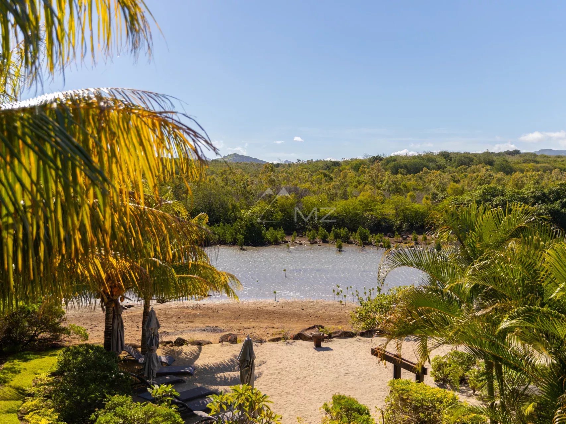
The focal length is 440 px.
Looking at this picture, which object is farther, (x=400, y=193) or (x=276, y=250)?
(x=400, y=193)

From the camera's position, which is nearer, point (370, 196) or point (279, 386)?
point (279, 386)

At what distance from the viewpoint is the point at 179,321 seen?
43.7 ft

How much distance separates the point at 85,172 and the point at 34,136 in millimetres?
317

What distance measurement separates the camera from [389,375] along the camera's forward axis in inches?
316

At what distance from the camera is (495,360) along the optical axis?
4.02 meters

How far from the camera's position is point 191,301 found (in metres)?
16.1

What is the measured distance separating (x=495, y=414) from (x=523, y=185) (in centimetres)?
4865

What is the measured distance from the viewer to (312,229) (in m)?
39.0

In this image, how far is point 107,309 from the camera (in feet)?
27.1

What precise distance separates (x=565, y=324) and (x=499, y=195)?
35.0 m

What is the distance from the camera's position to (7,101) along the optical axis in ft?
12.5

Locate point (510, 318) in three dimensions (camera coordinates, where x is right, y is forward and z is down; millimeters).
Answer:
(1923, 3726, 903)

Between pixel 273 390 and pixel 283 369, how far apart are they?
3.47ft

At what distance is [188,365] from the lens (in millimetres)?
8844

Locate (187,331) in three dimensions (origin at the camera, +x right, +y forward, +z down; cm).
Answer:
(-253, 1187, 319)

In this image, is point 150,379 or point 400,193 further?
point 400,193

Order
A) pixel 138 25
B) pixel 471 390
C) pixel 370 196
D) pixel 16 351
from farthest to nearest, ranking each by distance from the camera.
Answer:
1. pixel 370 196
2. pixel 16 351
3. pixel 471 390
4. pixel 138 25

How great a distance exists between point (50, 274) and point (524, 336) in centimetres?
340

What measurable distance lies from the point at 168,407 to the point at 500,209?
14.6 ft

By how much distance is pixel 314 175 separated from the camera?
7491 cm

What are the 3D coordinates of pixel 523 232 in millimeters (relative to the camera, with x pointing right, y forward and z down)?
(2729, 4986, 235)

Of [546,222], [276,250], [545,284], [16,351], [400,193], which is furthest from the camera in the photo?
[400,193]
